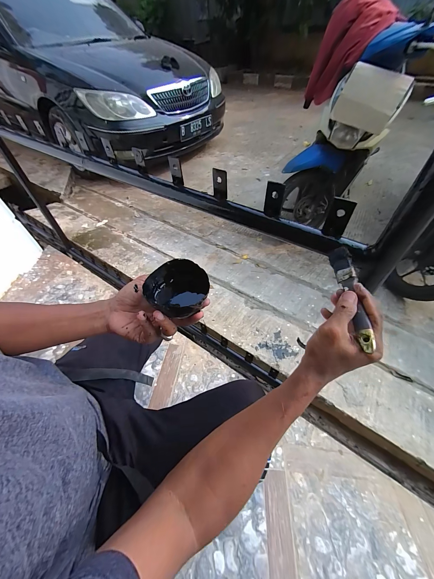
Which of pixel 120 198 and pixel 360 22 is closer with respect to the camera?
pixel 360 22

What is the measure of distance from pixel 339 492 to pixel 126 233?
68.27 inches

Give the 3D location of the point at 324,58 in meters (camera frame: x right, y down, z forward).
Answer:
(0.583, -1.248, 1.235)

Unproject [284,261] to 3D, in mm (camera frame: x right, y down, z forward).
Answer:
(439, -186, 1491)

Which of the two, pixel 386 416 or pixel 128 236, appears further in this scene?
pixel 128 236

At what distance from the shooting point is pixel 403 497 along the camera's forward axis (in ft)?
2.193

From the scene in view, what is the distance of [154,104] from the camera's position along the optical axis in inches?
75.46

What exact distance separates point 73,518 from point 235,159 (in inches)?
107.76

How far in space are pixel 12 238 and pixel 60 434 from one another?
4.541 ft

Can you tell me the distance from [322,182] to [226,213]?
1.254 meters

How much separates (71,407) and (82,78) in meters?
2.537

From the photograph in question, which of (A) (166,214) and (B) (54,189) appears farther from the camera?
(B) (54,189)

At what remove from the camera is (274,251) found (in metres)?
1.563

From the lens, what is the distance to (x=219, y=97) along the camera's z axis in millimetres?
2274

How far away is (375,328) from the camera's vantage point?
27.2 cm

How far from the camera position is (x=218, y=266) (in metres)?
1.430

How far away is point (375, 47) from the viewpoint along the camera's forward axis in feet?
3.392

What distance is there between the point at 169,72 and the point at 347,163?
1818mm

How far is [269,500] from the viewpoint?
642mm

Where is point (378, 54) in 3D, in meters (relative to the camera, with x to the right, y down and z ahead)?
(0.741, -1.079, 1.049)

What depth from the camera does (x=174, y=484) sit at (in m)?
0.273

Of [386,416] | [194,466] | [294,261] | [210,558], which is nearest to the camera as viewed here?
[194,466]

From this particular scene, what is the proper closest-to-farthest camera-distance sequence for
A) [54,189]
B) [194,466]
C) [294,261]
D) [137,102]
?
[194,466], [294,261], [137,102], [54,189]
